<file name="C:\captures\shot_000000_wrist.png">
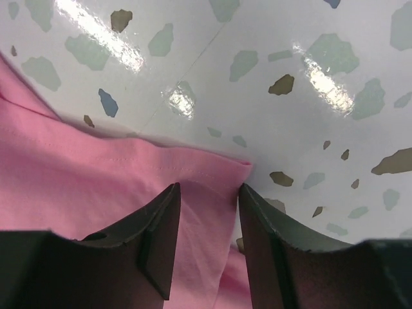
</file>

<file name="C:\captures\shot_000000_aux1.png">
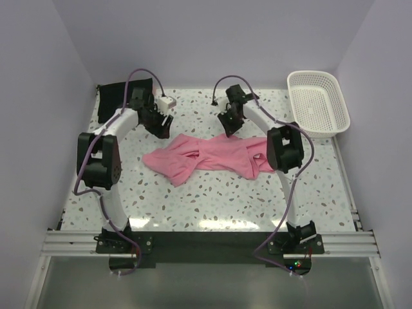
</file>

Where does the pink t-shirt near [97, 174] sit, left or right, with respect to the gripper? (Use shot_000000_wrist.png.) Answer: Left
